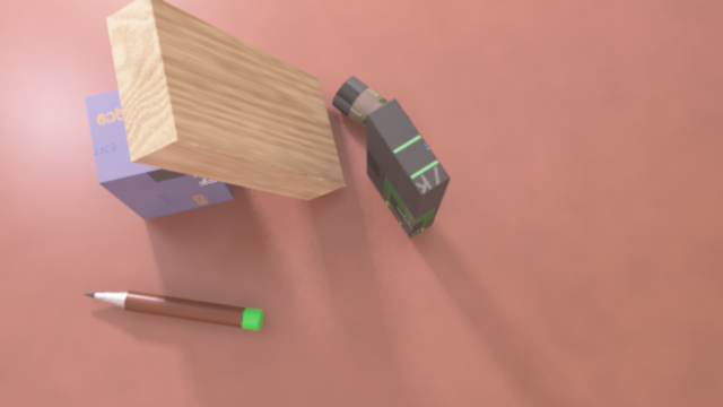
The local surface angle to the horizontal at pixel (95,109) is 0 deg.
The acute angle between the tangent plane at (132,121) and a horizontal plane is 29 deg.
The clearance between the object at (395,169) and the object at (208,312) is 112 millimetres.
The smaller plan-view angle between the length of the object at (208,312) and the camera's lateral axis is 8 deg.
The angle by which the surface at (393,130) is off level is 0 deg.
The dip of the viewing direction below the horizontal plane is 75 deg.
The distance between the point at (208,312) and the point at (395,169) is 165 millimetres.
